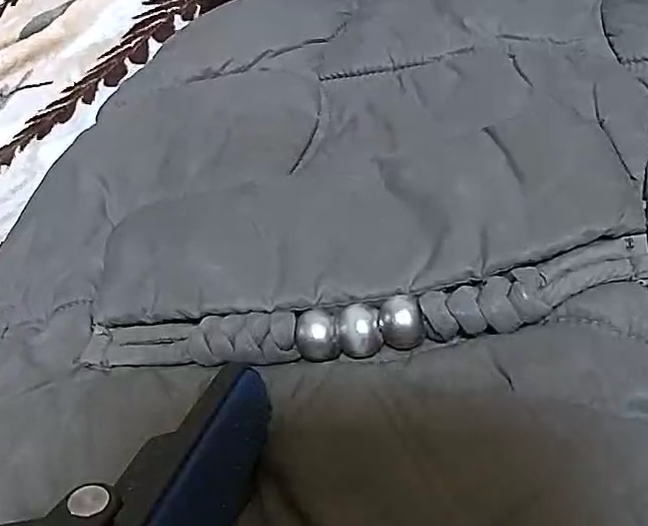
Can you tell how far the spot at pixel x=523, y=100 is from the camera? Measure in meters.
0.157 meters.
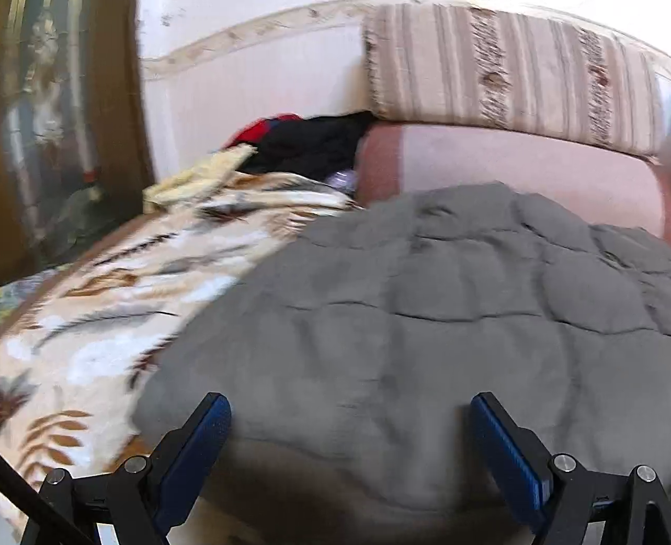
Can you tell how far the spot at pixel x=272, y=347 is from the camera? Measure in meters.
0.167 meters.
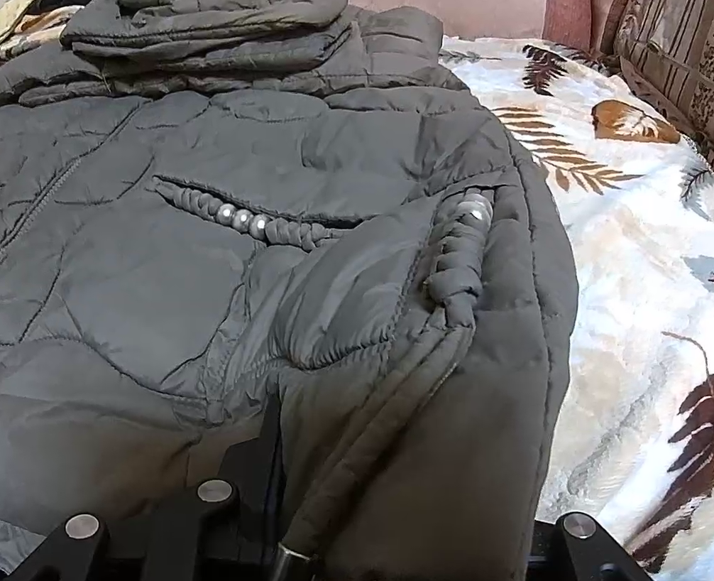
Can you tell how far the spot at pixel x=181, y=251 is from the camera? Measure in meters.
0.180 meters.
